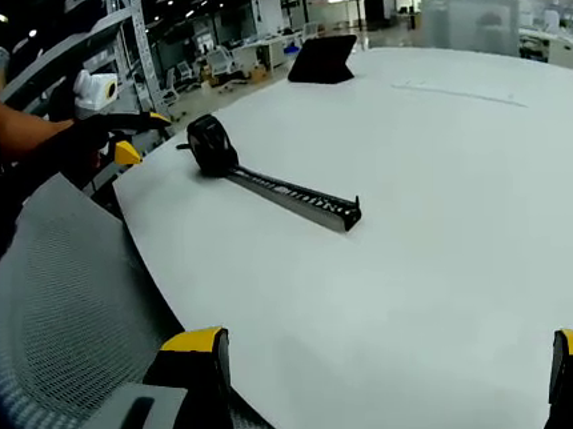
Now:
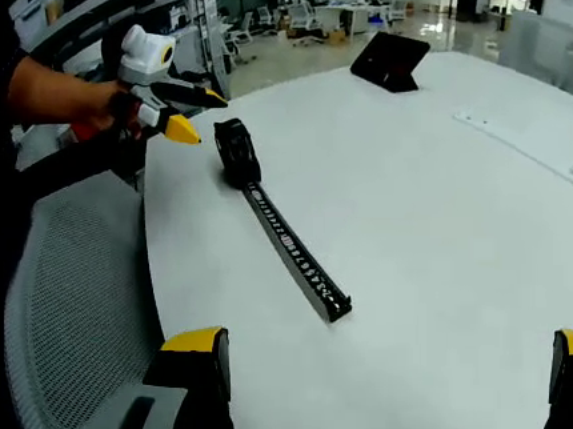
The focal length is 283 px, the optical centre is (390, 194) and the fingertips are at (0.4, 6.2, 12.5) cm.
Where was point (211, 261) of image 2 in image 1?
[207, 242]
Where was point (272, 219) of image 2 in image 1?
[261, 182]
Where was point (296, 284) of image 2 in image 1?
[294, 238]
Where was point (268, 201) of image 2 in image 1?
[254, 174]
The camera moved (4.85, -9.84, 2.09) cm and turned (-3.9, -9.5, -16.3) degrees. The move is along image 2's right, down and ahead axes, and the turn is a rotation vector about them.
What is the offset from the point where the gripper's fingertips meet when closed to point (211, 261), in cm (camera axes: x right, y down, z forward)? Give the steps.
In image 1: (207, 242)
Lens distortion: too large to triangulate
Depth by eye ≈ 26.6 cm
Right of the camera ≈ -20.1 cm
Down from the camera ≈ 7.5 cm
Offset = (right, down, depth) - fingertips = (-20.1, 7.5, 26.6) - (0.4, 6.2, 12.5) = (-20.5, 1.3, 14.1) cm
If I closed now, would that point be between the fingertips? no
